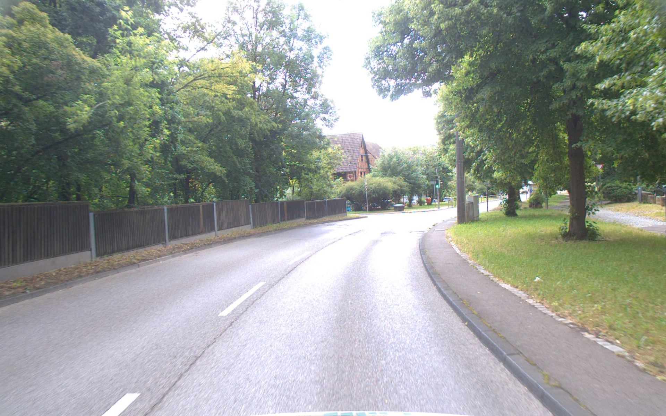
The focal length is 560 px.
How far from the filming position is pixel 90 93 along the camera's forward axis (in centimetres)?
1059

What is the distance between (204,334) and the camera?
6470mm

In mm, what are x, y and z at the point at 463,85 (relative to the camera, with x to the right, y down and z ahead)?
(3518, -3204, 15749)

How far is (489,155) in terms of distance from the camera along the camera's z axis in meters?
19.5

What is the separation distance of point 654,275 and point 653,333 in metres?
3.14

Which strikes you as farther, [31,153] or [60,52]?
[31,153]

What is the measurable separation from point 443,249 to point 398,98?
14.5ft

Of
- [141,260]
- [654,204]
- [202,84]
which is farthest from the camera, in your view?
[654,204]

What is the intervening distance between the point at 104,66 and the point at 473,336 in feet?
29.6

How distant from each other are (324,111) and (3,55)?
21.2 meters

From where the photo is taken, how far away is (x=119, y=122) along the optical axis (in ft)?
36.7

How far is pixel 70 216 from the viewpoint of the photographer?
10855 millimetres

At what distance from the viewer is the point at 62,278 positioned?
9.88m

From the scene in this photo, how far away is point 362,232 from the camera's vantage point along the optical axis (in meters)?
25.0

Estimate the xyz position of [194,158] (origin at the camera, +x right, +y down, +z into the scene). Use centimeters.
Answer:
(-499, -153, 1942)

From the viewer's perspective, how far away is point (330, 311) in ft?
25.5

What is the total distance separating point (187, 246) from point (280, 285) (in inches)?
277

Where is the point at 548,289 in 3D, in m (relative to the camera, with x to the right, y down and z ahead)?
(3.10, 1.19, 8.25)

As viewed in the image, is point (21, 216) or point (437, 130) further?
point (437, 130)

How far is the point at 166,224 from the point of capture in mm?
15664

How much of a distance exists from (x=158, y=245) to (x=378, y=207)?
50745 mm

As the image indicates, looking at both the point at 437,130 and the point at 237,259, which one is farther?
the point at 437,130

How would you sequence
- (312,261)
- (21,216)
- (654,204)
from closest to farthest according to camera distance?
(21,216), (312,261), (654,204)
